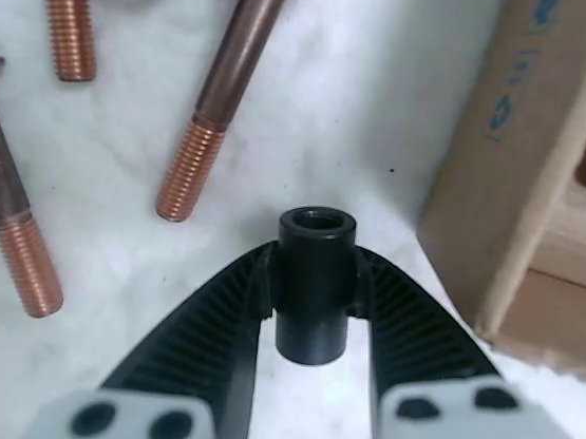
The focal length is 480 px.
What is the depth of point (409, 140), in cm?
13.0
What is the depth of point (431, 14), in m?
0.122
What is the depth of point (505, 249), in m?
0.083
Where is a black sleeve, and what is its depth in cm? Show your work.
Location: (310, 296)
Opposite edges: (315, 207), (315, 365)
Size in pixels = 365 - 207 = 158 px
Real size ≈ 4.1 cm
Depth = focal length · real size / size in pixels = 480 · 4.1 / 158 = 12.5 cm
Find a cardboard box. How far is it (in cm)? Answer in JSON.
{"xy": [547, 122], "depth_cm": 8.2}
